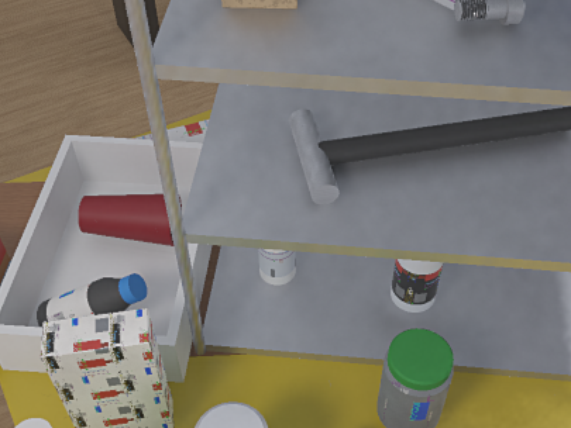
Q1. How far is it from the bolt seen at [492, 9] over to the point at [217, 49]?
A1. 8.2 inches

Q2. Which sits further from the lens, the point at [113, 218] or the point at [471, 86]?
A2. The point at [113, 218]

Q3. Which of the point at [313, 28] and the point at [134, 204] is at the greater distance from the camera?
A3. The point at [134, 204]

